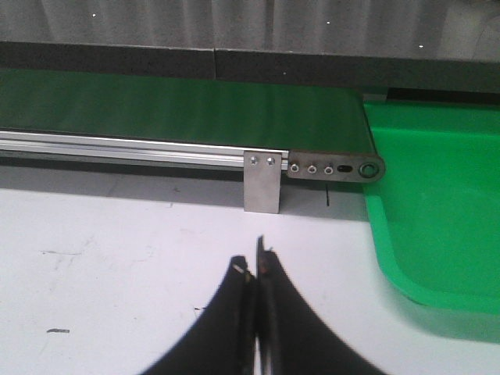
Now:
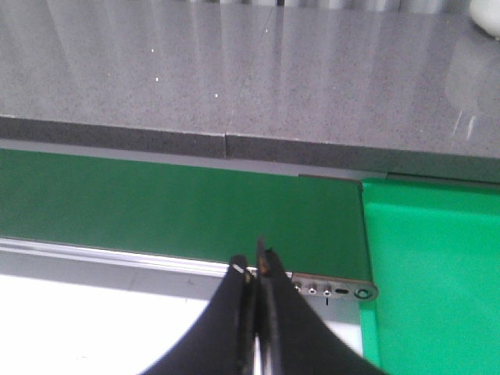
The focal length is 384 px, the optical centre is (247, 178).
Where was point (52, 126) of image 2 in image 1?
[30, 48]
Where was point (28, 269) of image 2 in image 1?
out of view
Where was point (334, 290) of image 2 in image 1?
[336, 167]
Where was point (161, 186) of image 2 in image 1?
[144, 91]
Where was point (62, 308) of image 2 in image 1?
[30, 211]
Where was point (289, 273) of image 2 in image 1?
[286, 152]
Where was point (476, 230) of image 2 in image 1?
[484, 146]
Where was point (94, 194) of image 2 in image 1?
[71, 97]
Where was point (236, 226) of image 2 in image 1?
[226, 119]
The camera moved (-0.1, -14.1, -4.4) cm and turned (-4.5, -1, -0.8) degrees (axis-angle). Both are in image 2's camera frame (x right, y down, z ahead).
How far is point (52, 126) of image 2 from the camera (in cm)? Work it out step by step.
In image 1: (30, 48)
Lens distortion: small
With the camera's turn undone = (30, 48) rotated by (4.5, 1, 0.8) degrees = (34, 12)
Disparity in y = 12 - 126 = -114 px
Pixels from centre = 12 - 178 = -166 px
Depth = (focal length * move down - pixels from centre * move ahead) / disparity = (384 * (-14.1) - (-166) * (-4.4)) / (-114) = (-5414.4 - 730.4) / (-114) = -6144.8 / (-114) = 53.9 cm
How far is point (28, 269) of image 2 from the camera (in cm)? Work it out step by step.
In image 1: out of view, so can't triangulate
Estimated depth ≈ 46.1 cm
